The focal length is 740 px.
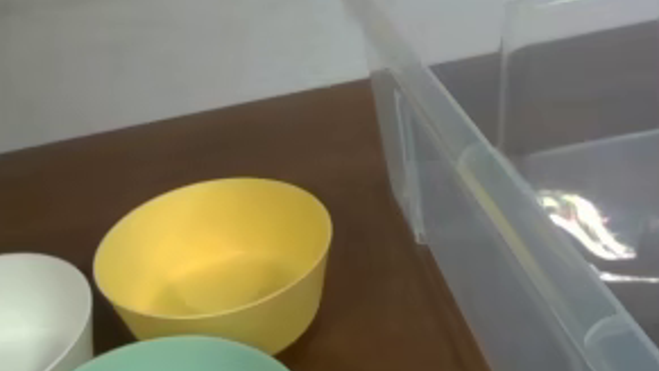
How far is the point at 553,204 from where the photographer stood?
435 millimetres

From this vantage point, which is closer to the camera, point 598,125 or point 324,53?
point 598,125

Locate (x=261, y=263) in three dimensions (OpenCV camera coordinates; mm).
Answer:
(-39, 44, 415)

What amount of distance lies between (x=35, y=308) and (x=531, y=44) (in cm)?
32.2

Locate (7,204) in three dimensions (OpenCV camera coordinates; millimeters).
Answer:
(-243, 14, 525)

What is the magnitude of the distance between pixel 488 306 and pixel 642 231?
12.9 cm

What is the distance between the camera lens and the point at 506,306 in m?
0.290

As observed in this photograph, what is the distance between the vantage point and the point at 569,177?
0.461 meters

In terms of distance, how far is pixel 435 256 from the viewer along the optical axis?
1.328 feet

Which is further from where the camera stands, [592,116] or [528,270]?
[592,116]

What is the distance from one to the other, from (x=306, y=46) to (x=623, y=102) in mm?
241

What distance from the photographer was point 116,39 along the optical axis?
1.908 ft

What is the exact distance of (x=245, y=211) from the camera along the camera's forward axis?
16.27 inches

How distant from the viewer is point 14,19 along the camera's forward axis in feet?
1.832

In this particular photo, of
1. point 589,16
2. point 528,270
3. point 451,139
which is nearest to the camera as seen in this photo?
point 528,270

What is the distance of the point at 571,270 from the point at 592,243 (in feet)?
0.746

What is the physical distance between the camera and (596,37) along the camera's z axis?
1.536ft

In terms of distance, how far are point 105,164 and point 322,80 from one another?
195mm

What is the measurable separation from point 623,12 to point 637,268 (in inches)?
6.40

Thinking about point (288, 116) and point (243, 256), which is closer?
point (243, 256)

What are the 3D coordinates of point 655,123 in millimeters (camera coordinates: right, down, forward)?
(196, -38, 498)

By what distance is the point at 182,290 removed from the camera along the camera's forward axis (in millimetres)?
403

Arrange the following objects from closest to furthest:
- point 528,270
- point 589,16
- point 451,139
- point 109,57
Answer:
point 528,270 → point 451,139 → point 589,16 → point 109,57
